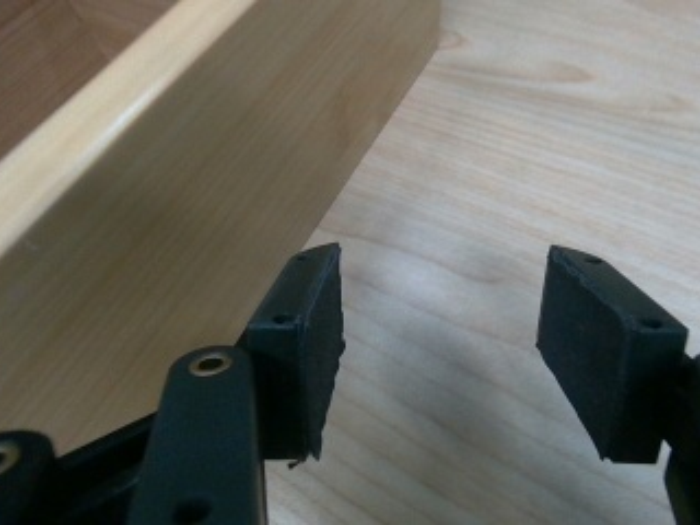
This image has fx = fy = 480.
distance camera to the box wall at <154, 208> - 9 cm
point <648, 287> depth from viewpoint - 13 cm
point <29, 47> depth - 14 cm
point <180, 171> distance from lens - 9 cm
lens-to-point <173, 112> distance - 8 cm
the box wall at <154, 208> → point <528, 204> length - 11 cm
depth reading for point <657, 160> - 15 cm
